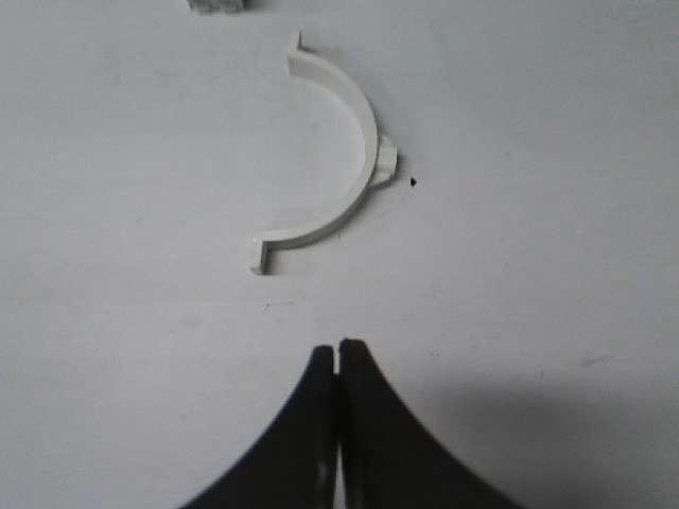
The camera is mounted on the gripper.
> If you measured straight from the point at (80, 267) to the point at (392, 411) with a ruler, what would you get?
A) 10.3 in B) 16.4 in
A)
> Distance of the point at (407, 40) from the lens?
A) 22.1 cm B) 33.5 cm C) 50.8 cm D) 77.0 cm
B)
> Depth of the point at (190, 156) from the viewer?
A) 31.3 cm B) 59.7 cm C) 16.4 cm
A)
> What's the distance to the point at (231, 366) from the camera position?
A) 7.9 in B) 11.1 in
B)
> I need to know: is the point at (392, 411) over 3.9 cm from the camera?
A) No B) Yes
B)
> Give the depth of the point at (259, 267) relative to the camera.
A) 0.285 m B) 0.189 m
A)
